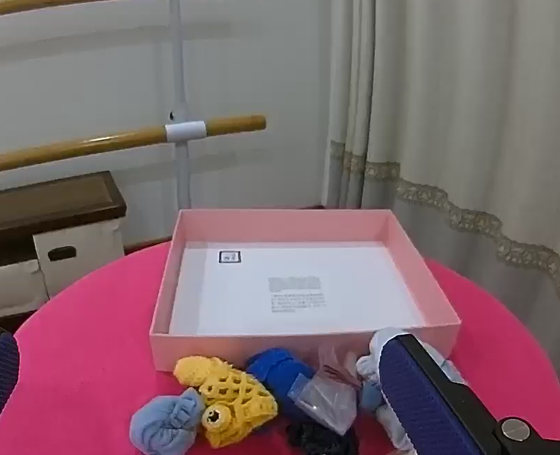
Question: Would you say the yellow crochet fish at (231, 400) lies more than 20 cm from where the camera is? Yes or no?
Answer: yes

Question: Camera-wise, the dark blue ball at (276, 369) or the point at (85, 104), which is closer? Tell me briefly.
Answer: Should be the dark blue ball at (276, 369).

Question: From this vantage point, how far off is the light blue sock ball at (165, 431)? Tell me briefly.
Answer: It's 29.3 cm away.

